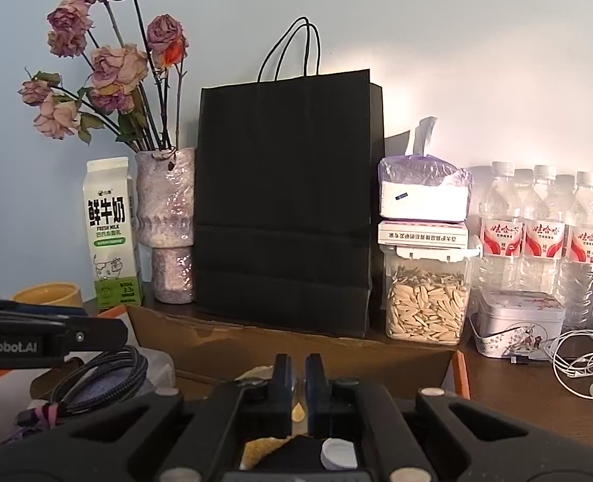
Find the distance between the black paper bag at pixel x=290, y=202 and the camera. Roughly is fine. 50 centimetres
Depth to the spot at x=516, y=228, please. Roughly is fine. 46 centimetres
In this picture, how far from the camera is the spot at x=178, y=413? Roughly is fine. 8 centimetres
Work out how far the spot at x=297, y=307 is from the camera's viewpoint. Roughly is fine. 51 centimetres
